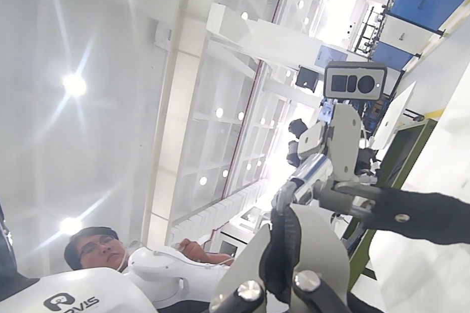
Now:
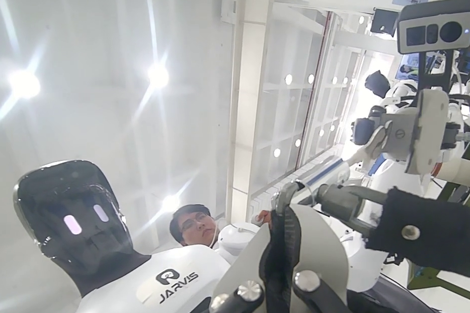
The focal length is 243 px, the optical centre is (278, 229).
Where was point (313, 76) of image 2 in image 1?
[243, 113]
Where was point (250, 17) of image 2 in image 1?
[184, 48]
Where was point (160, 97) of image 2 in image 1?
[78, 105]
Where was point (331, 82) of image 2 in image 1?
[259, 122]
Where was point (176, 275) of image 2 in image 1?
[70, 300]
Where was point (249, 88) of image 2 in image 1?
[178, 114]
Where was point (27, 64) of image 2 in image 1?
out of view
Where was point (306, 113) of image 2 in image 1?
[234, 147]
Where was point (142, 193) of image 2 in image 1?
[36, 211]
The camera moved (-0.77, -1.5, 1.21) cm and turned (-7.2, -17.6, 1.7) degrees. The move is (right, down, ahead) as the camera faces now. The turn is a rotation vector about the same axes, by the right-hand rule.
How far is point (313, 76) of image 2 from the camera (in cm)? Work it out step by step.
Match in image 1: (243, 113)
Lens distortion: small
Without the rotation = (243, 113) rotated by (7.2, 17.6, -1.7) degrees = (314, 73)
Shift in y = 73 - 76 = -3 px, too small to triangulate
Depth by eye ≈ 602.3 cm
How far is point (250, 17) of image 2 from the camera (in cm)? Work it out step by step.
Match in image 1: (184, 48)
Lens distortion: too large to triangulate
Depth by eye ≈ 406.4 cm
